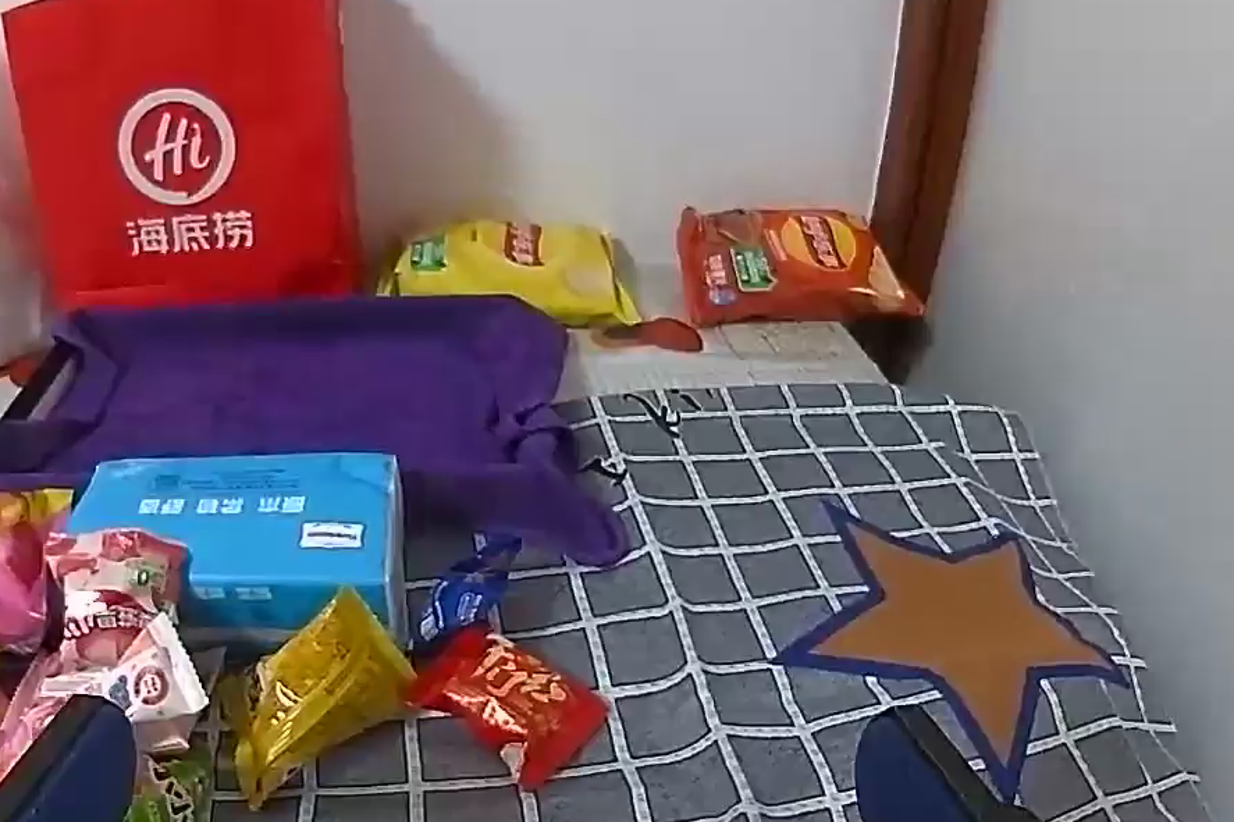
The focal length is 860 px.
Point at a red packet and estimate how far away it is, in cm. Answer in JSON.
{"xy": [512, 697], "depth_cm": 33.5}
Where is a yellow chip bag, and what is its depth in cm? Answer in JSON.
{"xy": [558, 270], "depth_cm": 62.4}
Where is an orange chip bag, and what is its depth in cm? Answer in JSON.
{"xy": [751, 264], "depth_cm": 64.0}
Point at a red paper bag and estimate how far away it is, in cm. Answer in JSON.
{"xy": [180, 102], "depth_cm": 50.3}
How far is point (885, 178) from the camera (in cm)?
67.9
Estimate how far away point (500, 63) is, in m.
0.61
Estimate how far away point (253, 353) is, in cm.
58.3
